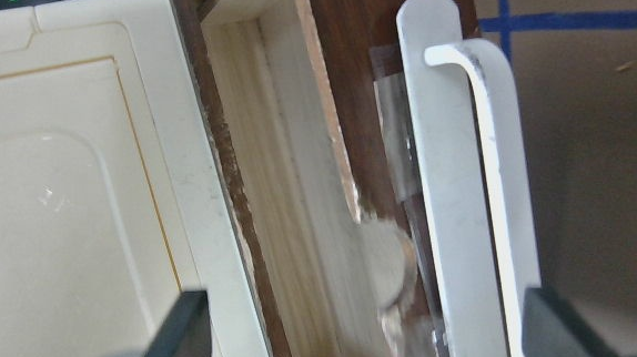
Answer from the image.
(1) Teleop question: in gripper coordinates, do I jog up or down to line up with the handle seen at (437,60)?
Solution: Move up.
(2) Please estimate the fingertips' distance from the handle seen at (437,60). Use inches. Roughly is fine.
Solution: About 3 in from the handle.
